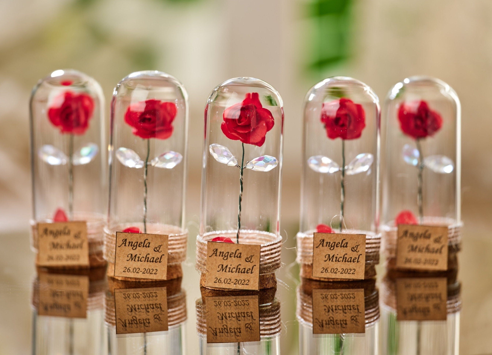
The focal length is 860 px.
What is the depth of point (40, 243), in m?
0.401
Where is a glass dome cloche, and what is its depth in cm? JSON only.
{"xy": [242, 171], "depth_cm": 37.5}
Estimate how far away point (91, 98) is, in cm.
43.4
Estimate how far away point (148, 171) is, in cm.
39.8
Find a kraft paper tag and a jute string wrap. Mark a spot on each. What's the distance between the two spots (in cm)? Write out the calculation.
Kraft paper tag: at (232, 266), depth ≈ 36.2 cm
Jute string wrap: at (245, 238), depth ≈ 38.5 cm
Gap in the image plane ≈ 1.1 cm
Depth gap = 38.5 - 36.2 = 2.3 cm
Total distance = sqrt(gap in the image plane^2 + depth gap^2) = sqrt(1.1^2 + 2.3^2) = 2.5 cm
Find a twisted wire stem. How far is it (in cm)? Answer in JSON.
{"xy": [240, 198], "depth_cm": 37.5}
